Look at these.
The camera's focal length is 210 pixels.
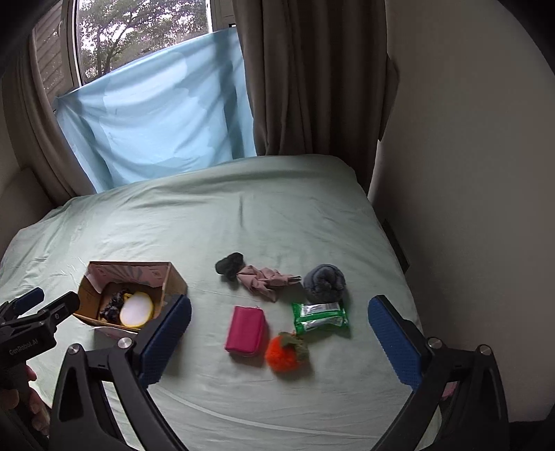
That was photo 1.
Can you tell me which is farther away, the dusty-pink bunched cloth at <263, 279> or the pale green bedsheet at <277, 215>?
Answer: The pale green bedsheet
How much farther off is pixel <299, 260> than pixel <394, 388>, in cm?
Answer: 22.8 cm
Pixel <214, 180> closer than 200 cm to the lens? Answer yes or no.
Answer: Yes
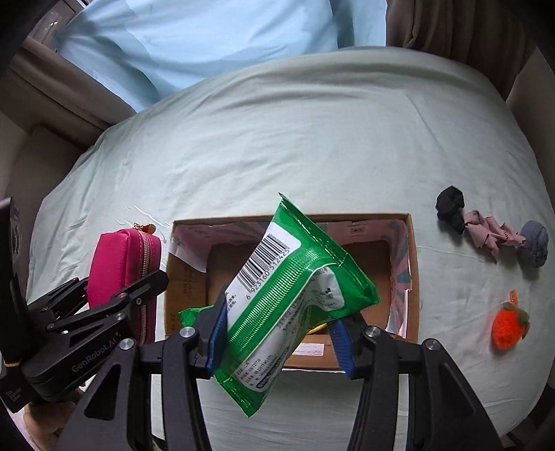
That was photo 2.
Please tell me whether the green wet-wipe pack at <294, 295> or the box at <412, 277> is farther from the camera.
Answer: The box
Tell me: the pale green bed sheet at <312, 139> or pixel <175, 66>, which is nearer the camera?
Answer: The pale green bed sheet at <312, 139>
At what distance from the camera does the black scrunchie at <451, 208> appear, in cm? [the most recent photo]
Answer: 24.0 cm
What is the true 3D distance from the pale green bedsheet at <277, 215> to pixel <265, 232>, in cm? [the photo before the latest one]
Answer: 7.2 cm
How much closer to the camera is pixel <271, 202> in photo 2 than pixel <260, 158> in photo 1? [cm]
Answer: 44.5 cm
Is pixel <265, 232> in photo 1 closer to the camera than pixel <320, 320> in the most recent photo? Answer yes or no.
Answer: No
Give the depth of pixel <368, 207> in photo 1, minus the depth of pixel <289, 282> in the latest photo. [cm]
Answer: 54.4 cm
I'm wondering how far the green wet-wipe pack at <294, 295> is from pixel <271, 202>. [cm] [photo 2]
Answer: 26.8 cm
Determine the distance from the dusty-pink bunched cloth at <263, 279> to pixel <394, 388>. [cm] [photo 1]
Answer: 37.0 cm
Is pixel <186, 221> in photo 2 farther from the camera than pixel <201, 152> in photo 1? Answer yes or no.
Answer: No
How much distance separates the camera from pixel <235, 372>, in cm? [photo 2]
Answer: 8.9 cm
